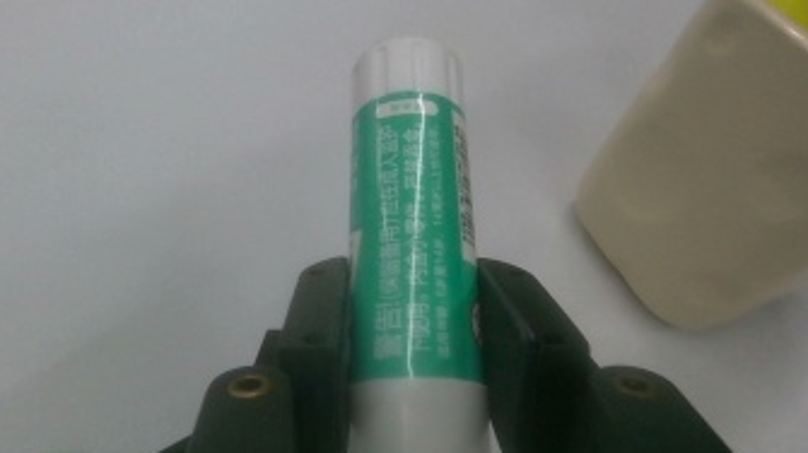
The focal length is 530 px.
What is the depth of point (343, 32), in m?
0.288
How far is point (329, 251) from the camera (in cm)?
21.1
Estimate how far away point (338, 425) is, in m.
0.074
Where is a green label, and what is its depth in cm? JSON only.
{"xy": [413, 234], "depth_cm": 8.9}
